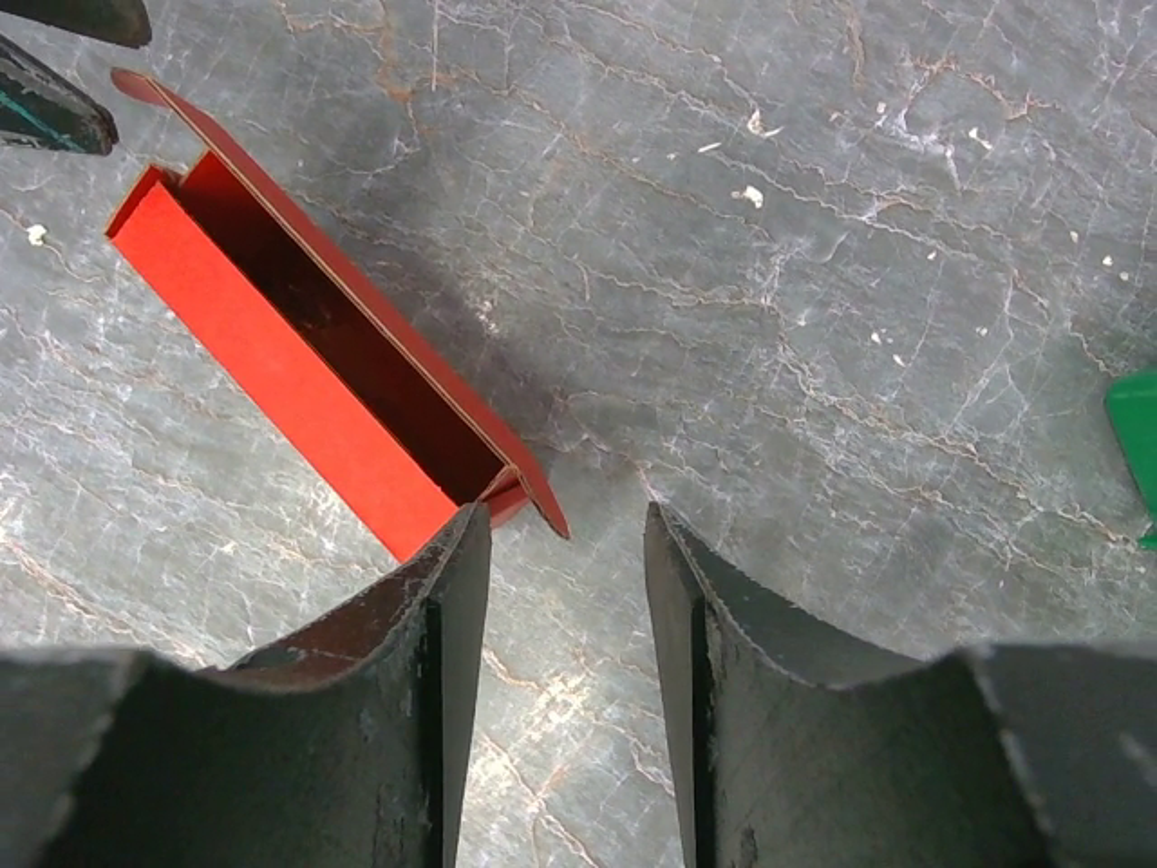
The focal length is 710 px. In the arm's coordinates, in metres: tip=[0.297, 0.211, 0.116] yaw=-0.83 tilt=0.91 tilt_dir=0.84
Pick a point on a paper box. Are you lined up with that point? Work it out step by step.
Paper box: pixel (302, 344)
Going straight down, the gripper lands at: (601, 492)
Offset right in the image ≈ -0.070 m
Offset up in the image ≈ 0.042 m
Image right, in the arm's axes = (cos(yaw), sin(yaw)) = (cos(-0.83), sin(-0.83)) = (0.675, -0.738)
Image up, in the arm's axes = (-sin(yaw), cos(yaw)) = (0.738, 0.675)
Move = offset right * image right + offset up * image up = -0.070 * (0.675, -0.738) + 0.042 * (0.738, 0.675) = (-0.016, 0.080) m
Goal = tip + move = (0.297, 0.211) + (-0.016, 0.080) = (0.281, 0.291) m
Distance to move = sqrt((-0.016)^2 + 0.080^2) = 0.082 m
Lined up (within 0.02 m)? 0.082 >= 0.02, so no
